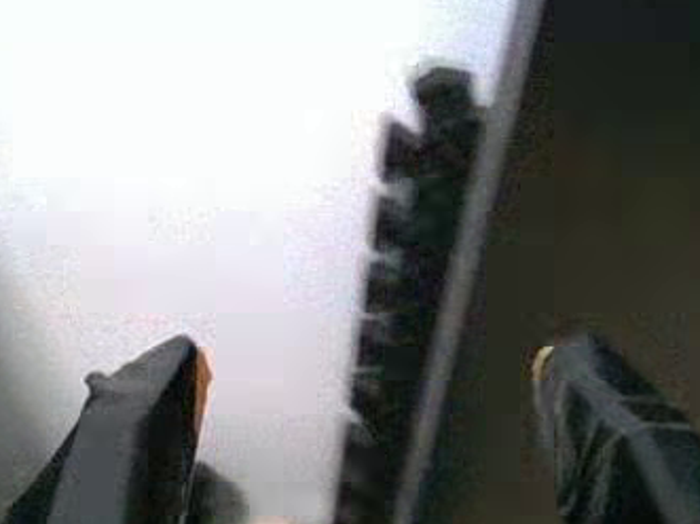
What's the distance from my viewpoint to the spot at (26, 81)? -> Approximately 19.0 in
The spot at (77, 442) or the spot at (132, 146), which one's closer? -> The spot at (77, 442)
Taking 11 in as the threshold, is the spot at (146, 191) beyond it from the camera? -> Yes
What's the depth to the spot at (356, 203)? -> Approximately 21.1 in
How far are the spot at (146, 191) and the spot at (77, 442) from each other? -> Approximately 18.7 in
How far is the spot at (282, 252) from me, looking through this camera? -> Approximately 22.3 in
